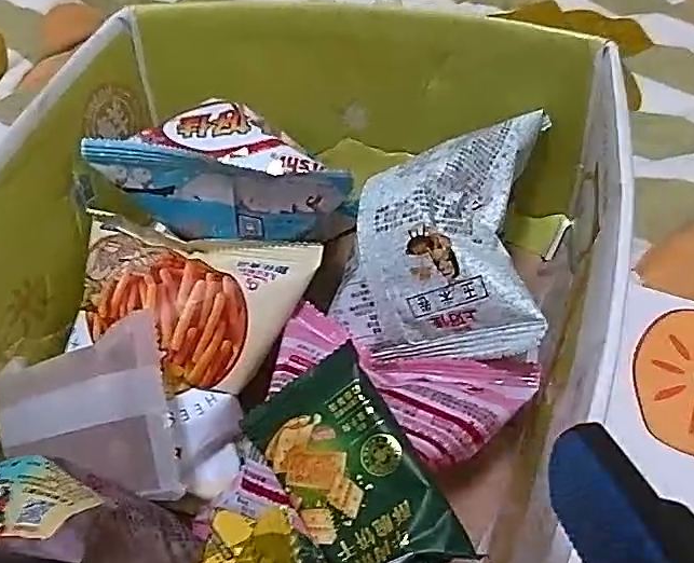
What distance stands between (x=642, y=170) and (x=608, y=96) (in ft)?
1.319

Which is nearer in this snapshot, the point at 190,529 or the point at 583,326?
the point at 583,326

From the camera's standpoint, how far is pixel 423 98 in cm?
31.2

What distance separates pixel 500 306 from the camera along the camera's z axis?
0.246 metres

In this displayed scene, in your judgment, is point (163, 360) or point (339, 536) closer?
point (339, 536)

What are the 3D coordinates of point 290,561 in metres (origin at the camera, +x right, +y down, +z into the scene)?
(-0.012, 0.068, 0.151)

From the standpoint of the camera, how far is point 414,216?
0.858 feet

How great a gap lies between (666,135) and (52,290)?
0.609 metres

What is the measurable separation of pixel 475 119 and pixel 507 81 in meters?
0.027

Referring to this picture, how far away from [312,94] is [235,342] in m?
0.135

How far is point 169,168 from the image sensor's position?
27.4 centimetres

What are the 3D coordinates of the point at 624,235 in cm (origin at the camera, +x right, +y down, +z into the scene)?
(9.1, -1.4, 20.4)

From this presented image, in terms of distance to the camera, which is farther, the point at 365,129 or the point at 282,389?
the point at 365,129

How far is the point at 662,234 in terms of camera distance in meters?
0.565

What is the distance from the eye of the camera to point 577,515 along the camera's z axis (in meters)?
0.099

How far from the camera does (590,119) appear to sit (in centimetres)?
27.8

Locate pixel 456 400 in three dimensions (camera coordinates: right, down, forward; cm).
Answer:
(4.1, 4.5, 24.5)

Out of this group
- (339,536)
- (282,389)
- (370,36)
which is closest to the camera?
(339,536)

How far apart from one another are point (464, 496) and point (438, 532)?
8.0cm

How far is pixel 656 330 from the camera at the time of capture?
1.057 ft

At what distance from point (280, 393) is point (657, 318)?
0.691ft

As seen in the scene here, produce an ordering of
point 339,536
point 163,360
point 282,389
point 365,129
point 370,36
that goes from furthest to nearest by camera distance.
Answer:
point 365,129
point 370,36
point 163,360
point 282,389
point 339,536

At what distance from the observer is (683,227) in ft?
1.863
